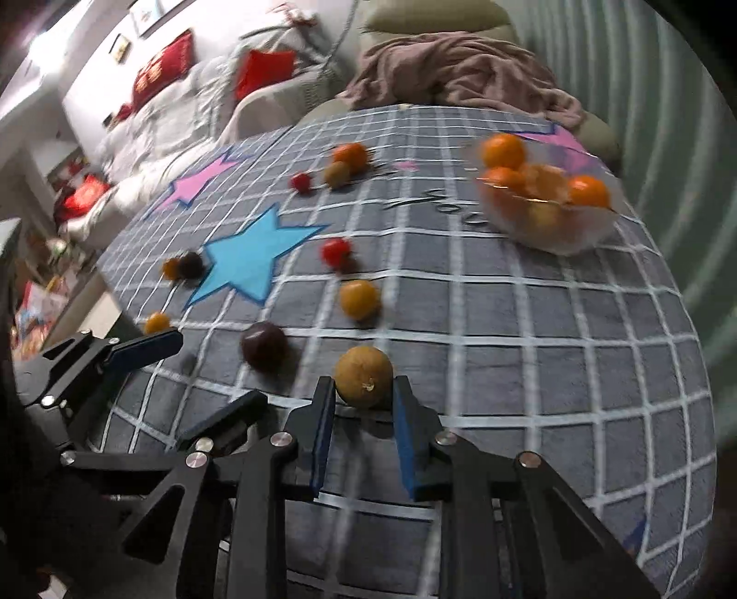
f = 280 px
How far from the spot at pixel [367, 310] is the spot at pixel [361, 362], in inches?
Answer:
1.6 in
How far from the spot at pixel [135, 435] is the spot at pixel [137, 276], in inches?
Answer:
8.2 in
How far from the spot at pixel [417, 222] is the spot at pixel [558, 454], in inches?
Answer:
6.9 in
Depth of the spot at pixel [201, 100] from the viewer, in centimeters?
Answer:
112.0 cm
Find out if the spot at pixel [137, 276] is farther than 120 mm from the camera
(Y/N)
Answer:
Y
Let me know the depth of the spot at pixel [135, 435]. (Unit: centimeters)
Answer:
13.6 cm
